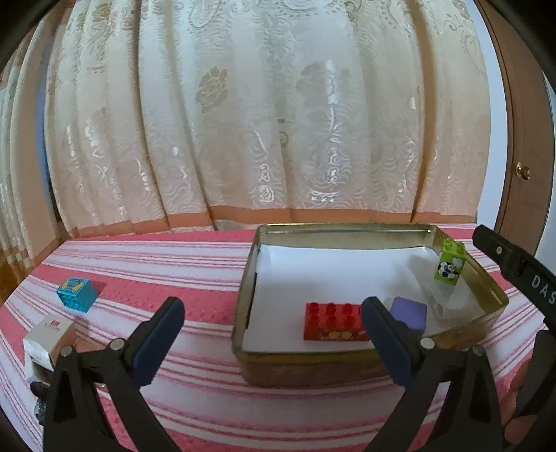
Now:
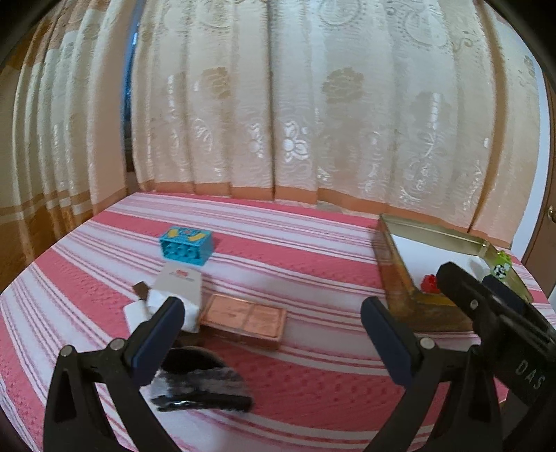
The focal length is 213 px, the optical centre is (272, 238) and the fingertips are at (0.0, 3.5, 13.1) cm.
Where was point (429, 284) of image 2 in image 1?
[307, 319]
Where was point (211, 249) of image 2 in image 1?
[94, 295]
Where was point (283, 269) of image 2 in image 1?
[143, 310]
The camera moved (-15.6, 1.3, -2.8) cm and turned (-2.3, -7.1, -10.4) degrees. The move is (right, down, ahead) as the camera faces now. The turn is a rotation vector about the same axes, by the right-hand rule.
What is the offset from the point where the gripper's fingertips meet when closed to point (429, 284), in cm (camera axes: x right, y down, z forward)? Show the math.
In image 1: (307, 319)
Lens distortion: too large to triangulate
Depth ~ 20.5 cm
Right of the camera ~ 19.4 cm
Down from the camera ~ 5.7 cm
From the fingertips = (right, down, depth) - fingertips = (19.4, 5.7, 20.5) - (0.0, 3.5, 13.1) = (19.4, 2.2, 7.4) cm
Between the fingers? no
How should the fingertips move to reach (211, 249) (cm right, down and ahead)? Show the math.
In image 1: (94, 295)
Lens distortion: too large to triangulate
Depth ~ 27.7 cm
Right of the camera ~ -8.2 cm
Down from the camera ~ 1.5 cm
From the fingertips = (right, down, depth) - fingertips = (-8.2, 1.5, 27.7) - (0.0, 3.5, 13.1) = (-8.2, -2.0, 14.6) cm
Between the fingers? no
